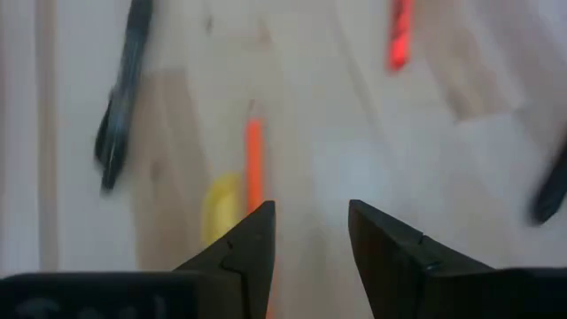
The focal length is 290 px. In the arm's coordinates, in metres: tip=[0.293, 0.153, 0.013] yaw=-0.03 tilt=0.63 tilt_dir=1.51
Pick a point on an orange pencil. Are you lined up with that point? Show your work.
Orange pencil: pixel (400, 40)
Where the gripper would land, going straight down: (303, 217)
Error right in the picture ≈ 0.060 m
Error up in the picture ≈ 0.104 m
Picture right, in the arm's axes = (cos(yaw), sin(yaw)) = (cos(-0.03), sin(-0.03)) = (1.000, -0.030)
Picture up, in the arm's axes = (-sin(yaw), cos(yaw)) = (0.030, 1.000)
Move = error right × picture right + error up × picture up = 0.060 × (1.000, -0.030) + 0.104 × (0.030, 1.000) = (0.063, 0.102) m
New position = tip + move = (0.293, 0.153) + (0.063, 0.102) = (0.356, 0.255) m
Distance to move = √(0.063² + 0.102²) = 0.120 m
Lined up (within 0.02 m)? 0.120 ≥ 0.02, so no
